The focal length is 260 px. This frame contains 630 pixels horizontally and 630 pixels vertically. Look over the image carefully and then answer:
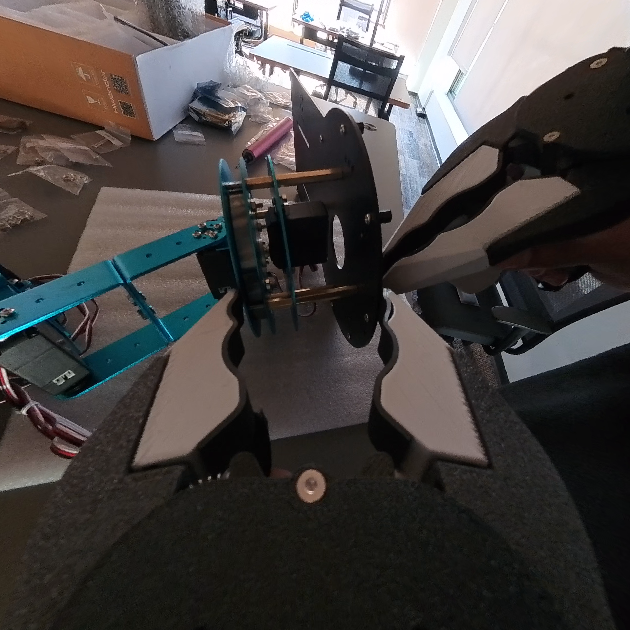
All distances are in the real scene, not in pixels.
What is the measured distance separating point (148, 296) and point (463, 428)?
24.3 centimetres

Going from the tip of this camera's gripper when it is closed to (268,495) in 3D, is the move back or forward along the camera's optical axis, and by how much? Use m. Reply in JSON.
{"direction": "back", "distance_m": 0.103}

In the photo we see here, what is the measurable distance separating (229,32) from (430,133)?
4.54 meters

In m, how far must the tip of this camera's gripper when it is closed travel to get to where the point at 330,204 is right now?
0.08

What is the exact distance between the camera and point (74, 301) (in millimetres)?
125

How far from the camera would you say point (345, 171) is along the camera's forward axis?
14.9 centimetres

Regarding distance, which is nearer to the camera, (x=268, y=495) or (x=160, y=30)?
(x=268, y=495)

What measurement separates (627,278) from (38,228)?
1.469 feet

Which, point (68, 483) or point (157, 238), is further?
point (157, 238)

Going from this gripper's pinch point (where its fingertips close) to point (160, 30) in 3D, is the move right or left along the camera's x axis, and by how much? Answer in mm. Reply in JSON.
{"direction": "left", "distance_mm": 264}

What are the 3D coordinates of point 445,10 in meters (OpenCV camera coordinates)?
(1.906, -4.436, 3.852)

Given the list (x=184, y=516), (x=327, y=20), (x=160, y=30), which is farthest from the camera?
(x=327, y=20)

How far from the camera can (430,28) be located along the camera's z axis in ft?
12.93

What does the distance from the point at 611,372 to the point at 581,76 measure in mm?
188

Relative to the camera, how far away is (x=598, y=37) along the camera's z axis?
168.1cm

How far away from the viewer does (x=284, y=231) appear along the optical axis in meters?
0.14

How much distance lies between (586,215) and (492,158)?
0.199 ft

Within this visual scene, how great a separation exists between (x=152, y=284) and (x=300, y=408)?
168mm

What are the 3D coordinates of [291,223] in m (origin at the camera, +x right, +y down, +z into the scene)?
(-0.014, -0.055, 0.160)

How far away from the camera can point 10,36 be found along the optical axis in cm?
28.9

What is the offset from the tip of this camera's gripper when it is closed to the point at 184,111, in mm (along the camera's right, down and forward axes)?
(-201, -299, 254)

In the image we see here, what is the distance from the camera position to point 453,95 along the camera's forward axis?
3.63 meters

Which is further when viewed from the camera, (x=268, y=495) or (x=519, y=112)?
(x=519, y=112)

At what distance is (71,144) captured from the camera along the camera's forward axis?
308 mm

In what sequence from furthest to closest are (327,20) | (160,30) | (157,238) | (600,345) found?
1. (327,20)
2. (600,345)
3. (160,30)
4. (157,238)

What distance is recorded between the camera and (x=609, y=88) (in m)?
0.12

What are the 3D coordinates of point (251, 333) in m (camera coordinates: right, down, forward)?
(-0.055, 0.016, 0.227)
